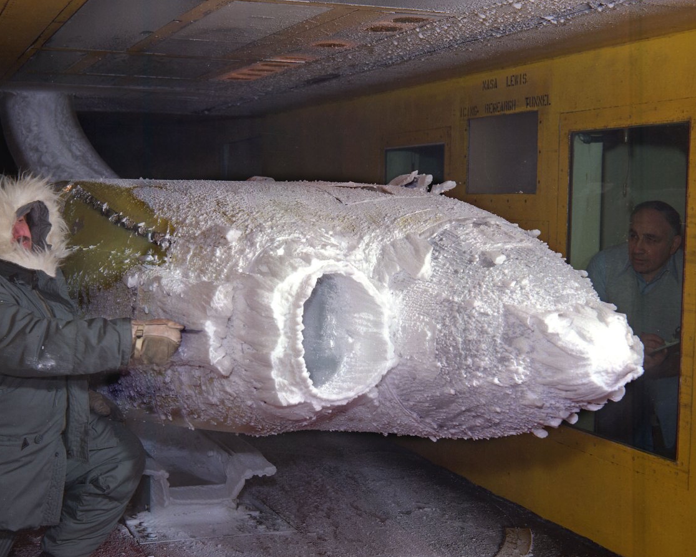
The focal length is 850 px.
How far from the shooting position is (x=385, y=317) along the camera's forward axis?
2738 millimetres

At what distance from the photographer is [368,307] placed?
2.74 meters

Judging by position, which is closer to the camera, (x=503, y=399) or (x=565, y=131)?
(x=503, y=399)

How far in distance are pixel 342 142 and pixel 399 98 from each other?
737mm

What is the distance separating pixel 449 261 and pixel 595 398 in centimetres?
62

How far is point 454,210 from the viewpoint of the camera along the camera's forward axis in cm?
305

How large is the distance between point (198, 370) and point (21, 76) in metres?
2.69

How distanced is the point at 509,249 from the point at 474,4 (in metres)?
0.92

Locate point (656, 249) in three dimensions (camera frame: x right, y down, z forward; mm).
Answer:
(1286, -120, 3635)

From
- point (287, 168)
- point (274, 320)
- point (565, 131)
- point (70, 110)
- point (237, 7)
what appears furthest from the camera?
point (287, 168)

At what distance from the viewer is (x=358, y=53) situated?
159 inches

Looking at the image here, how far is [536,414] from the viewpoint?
8.88ft

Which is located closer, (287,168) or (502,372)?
(502,372)

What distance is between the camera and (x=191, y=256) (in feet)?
9.36

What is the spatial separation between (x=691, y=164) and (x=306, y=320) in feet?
5.36

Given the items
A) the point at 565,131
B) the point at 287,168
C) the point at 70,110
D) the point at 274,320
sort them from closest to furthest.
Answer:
the point at 274,320 → the point at 565,131 → the point at 70,110 → the point at 287,168

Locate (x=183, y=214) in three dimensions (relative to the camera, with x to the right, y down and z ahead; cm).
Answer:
(-60, -23, 307)

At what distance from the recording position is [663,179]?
3507 millimetres

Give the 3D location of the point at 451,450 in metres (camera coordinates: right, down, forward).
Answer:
(0.58, 0.96, 4.76)

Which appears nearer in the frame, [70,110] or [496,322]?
[496,322]

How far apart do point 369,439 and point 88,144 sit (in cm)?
253

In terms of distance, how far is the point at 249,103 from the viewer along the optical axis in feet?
19.5

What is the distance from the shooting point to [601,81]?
377 centimetres
